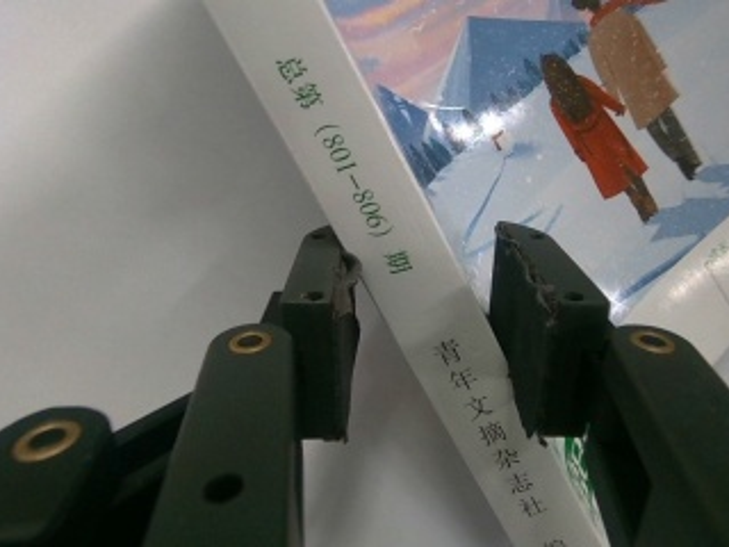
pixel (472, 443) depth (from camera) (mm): 103
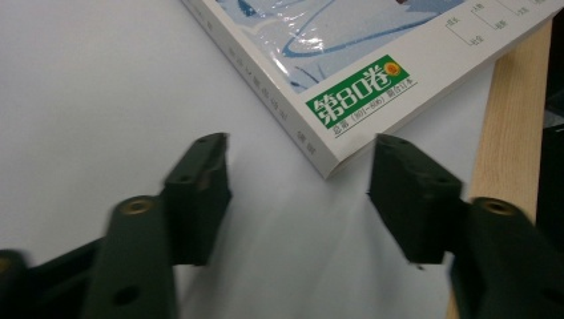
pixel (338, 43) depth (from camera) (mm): 138
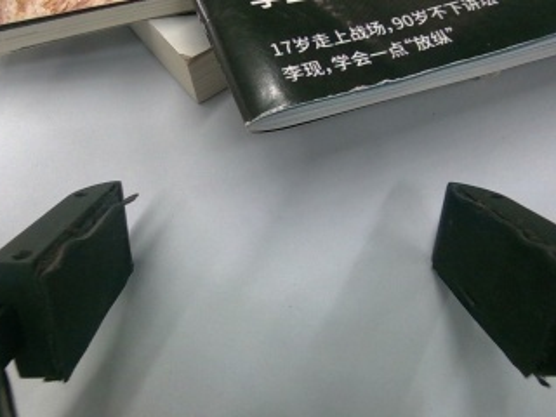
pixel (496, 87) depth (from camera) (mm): 128
